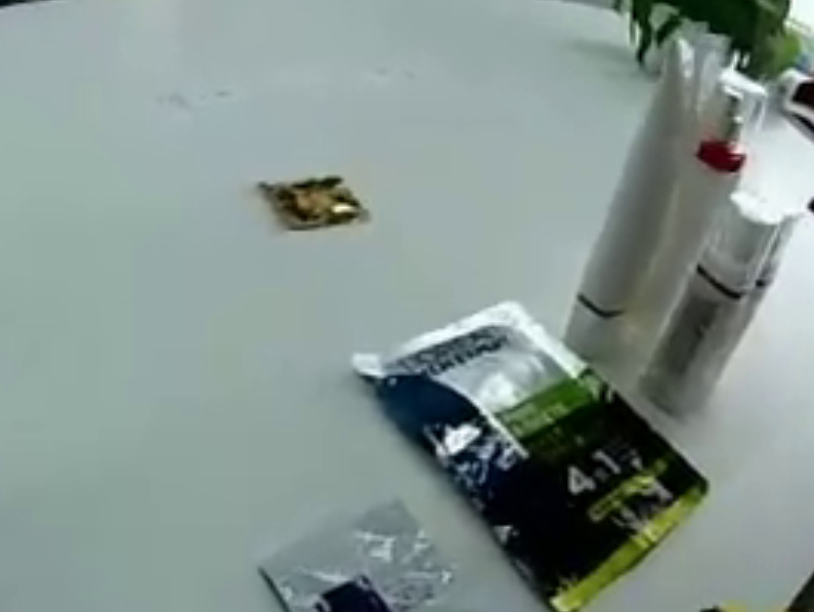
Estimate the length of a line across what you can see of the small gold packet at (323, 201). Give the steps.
Actual span ≈ 6.3 cm
Edges: (270, 208), (356, 198)
Apparent span = sqrt((356 - 270)^2 + (208 - 198)^2) = 87 px
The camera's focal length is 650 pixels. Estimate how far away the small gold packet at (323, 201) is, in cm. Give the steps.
Distance = focal length * actual span / apparent span = 650 * 6.3 / 87 = 47.1 cm
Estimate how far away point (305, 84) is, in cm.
64.2
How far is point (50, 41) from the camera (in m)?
0.728
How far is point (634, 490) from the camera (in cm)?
27.2
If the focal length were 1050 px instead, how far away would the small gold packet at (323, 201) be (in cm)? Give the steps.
Distance = focal length * actual span / apparent span = 1050 * 6.3 / 87 = 76.0 cm
